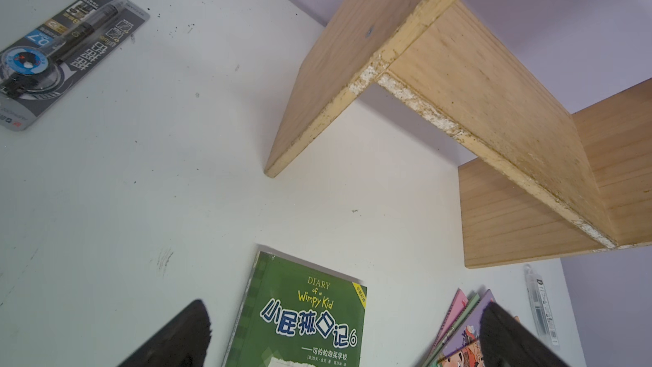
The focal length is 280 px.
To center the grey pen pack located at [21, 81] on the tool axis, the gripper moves 291 mm to the left and 30 mm up.
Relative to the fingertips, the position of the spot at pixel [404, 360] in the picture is lower.
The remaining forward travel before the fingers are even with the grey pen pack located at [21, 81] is 189 mm.
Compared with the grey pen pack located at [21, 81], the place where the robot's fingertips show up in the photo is lower.
